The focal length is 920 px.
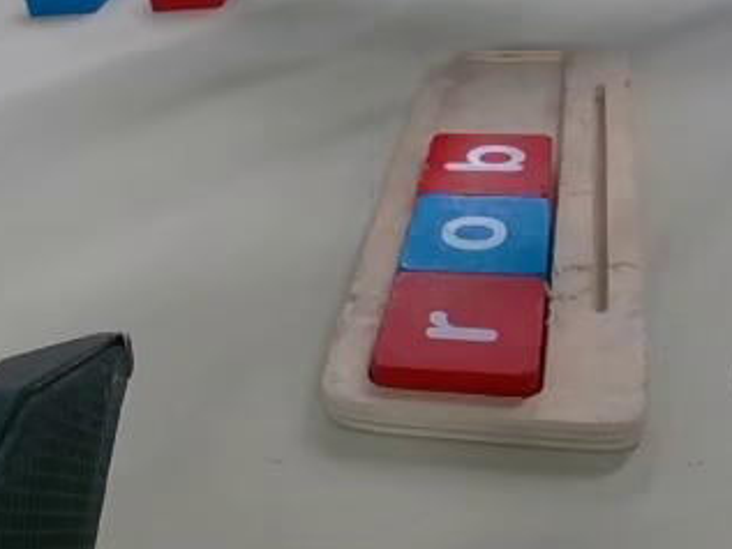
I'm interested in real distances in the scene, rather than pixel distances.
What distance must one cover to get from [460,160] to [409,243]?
1.52 inches

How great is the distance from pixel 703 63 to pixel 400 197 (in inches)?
4.87

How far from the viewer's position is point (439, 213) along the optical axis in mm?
212

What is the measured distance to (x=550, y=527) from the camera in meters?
0.152

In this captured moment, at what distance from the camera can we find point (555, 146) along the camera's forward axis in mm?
245

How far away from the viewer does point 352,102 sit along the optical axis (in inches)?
11.37

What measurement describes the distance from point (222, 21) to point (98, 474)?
11.49 inches

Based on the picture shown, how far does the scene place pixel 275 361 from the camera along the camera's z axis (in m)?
0.195

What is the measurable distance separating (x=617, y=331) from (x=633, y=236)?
34 mm

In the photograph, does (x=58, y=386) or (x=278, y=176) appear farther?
(x=278, y=176)

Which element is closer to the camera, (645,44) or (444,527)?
(444,527)

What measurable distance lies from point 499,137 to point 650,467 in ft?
0.355

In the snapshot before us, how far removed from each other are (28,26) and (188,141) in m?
0.149

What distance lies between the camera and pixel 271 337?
0.202 metres

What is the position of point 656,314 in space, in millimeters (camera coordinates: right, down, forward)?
(62, 9, 192)

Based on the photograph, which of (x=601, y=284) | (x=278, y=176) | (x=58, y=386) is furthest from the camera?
(x=278, y=176)

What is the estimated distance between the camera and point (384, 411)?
170 mm

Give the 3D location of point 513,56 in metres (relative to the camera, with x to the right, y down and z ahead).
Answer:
(0.047, -0.070, 0.293)

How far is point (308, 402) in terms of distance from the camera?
0.184 meters

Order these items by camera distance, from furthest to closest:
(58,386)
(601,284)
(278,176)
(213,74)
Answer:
(213,74), (278,176), (601,284), (58,386)

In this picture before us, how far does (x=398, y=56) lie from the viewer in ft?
1.027

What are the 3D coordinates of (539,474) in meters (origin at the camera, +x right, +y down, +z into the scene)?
(0.031, 0.036, 0.162)
